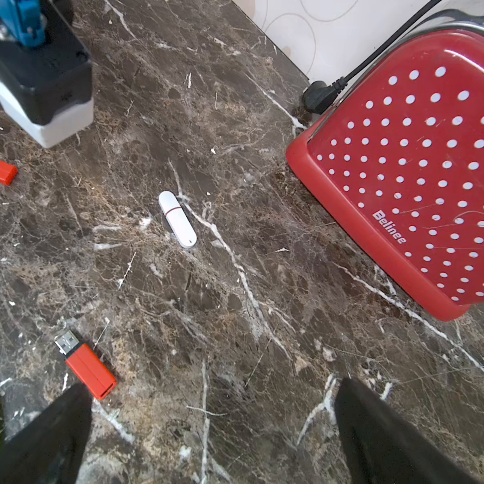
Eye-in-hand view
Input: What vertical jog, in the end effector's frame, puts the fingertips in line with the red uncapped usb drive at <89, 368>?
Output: Down by 82 millimeters.
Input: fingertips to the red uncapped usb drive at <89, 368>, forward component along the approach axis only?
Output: 78 millimeters.
